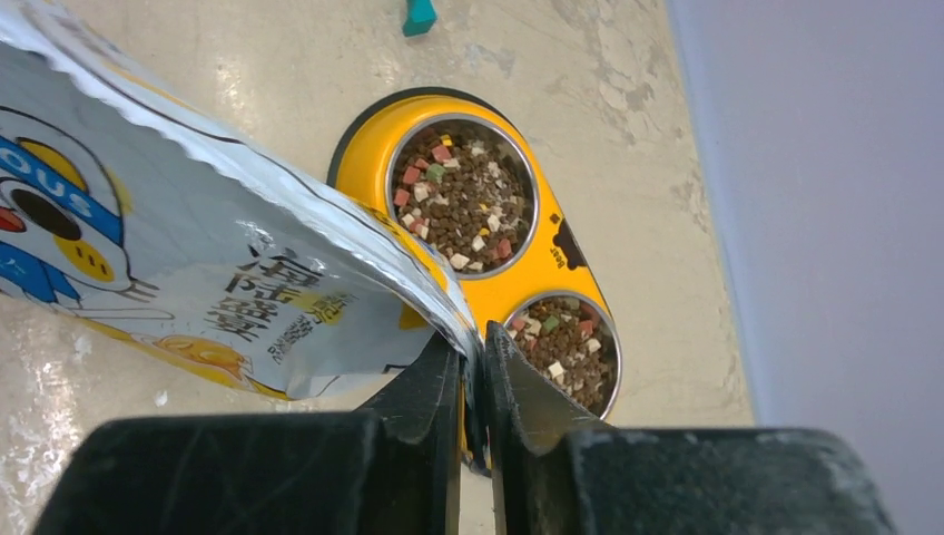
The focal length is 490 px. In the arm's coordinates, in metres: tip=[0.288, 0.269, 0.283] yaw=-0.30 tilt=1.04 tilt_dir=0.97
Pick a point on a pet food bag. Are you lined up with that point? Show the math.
Pet food bag: at (178, 240)
Spot straight below the gripper: (327, 354)
Offset right in the picture ≈ -0.083 m
Offset up in the picture ≈ 0.035 m
Picture right, in the arm's axes = (cos(yaw), sin(yaw)) = (cos(-0.30), sin(-0.30)) = (0.955, -0.296)
Picture up, in the arm's axes = (-sin(yaw), cos(yaw)) = (0.296, 0.955)
Move = offset right × picture right + offset up × picture up = -0.083 × (0.955, -0.296) + 0.035 × (0.296, 0.955) = (-0.069, 0.058) m
New position = tip + move = (0.288, 0.269) + (-0.069, 0.058) = (0.219, 0.327) m
Length of the move = √((-0.069)² + 0.058²) = 0.090 m
Lined up (within 0.02 m)? 0.090 ≥ 0.02, so no
